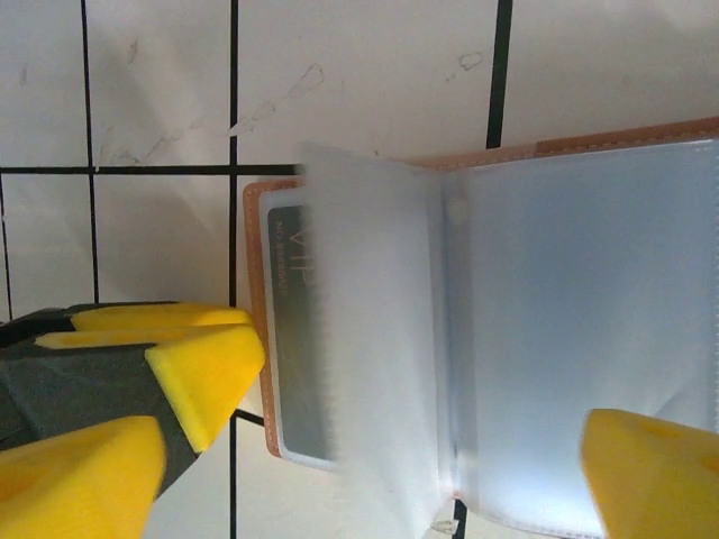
<question>Is the separation between the card holder near (298, 348) and the tool tip below 2.8cm?</question>
<answer>No.</answer>
